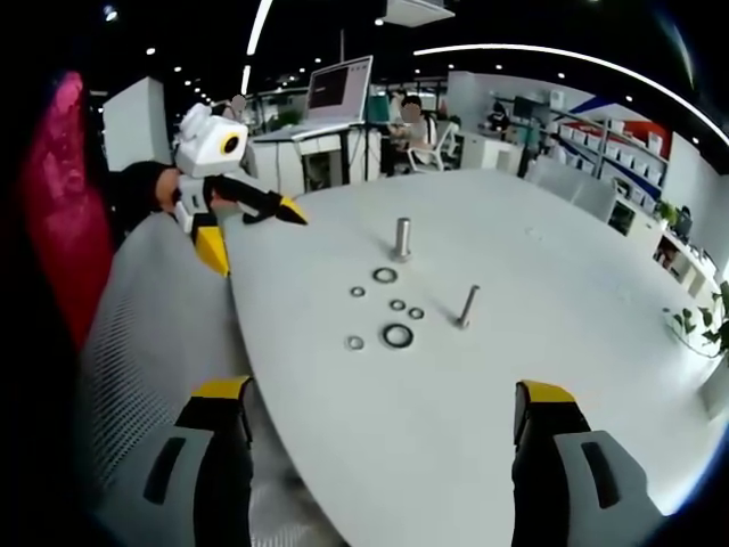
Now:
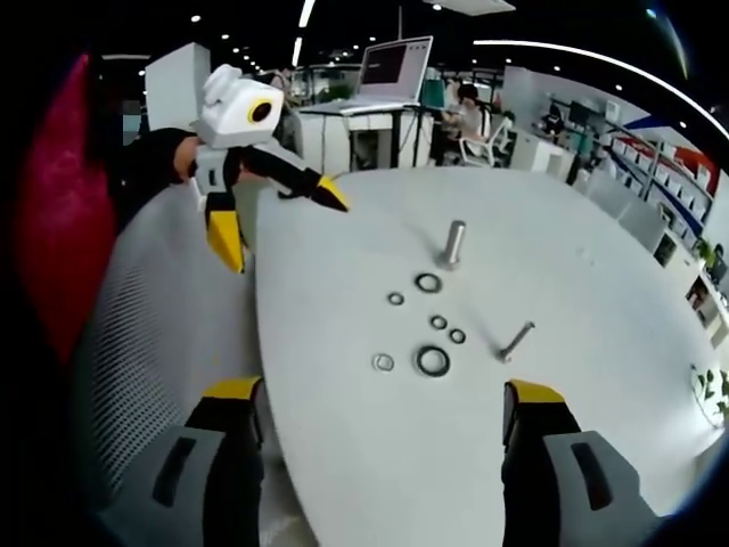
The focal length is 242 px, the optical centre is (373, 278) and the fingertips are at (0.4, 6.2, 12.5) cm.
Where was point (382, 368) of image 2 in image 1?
[353, 348]
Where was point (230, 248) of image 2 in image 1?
[218, 256]
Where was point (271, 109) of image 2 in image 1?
[238, 142]
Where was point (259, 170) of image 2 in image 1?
[229, 196]
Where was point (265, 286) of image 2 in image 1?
[244, 299]
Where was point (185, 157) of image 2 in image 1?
[166, 187]
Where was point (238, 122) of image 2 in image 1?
[213, 154]
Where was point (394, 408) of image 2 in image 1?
[369, 379]
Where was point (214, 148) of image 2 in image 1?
[194, 177]
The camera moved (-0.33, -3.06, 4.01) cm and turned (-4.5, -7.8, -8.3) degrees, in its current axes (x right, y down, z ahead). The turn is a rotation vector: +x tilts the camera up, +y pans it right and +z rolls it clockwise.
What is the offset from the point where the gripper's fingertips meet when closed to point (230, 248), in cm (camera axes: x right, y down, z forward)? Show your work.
Same point in image 1: (218, 256)
Lens distortion: too large to triangulate
Depth: about 14.2 cm
Right of the camera: about -9.6 cm
Down from the camera: about -2.0 cm
From the fingertips = (right, down, depth) - fingertips = (-9.6, -2.0, 14.2) - (0.4, 6.2, 12.5) = (-10.0, -8.2, 1.7) cm
Would closing now pinch that exact spot? no
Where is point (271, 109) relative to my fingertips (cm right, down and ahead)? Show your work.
Same point in image 1: (238, 142)
Lens distortion: too large to triangulate
Depth: about 16.4 cm
Right of the camera: about -9.1 cm
Down from the camera: about -15.0 cm
From the fingertips = (right, down, depth) - fingertips = (-9.1, -15.0, 16.4) - (0.4, 6.2, 12.5) = (-9.5, -21.2, 3.9) cm
Would closing now pinch that exact spot? no
